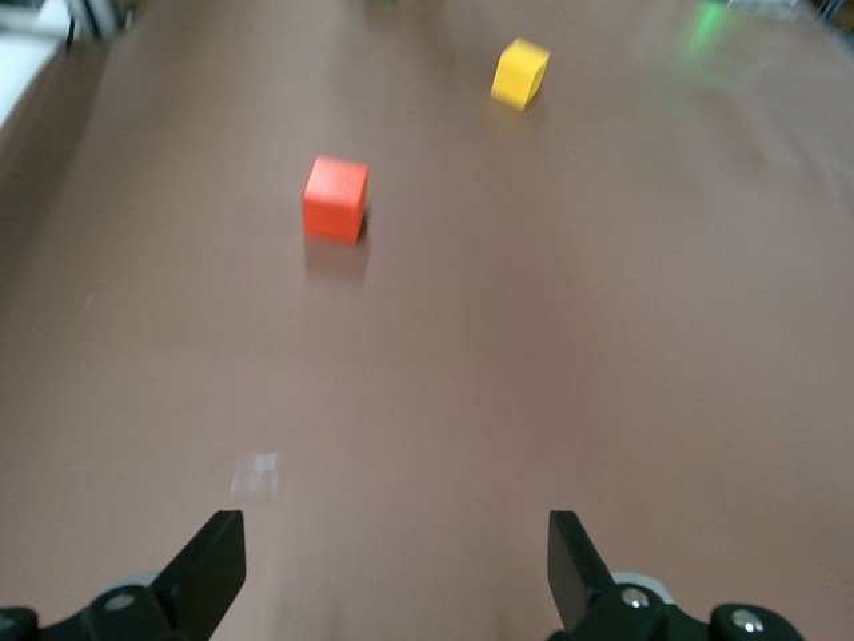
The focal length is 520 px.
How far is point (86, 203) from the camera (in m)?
0.455
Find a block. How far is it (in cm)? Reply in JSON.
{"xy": [523, 60], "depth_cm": 61.7}
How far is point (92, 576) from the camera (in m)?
0.303
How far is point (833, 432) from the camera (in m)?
0.450
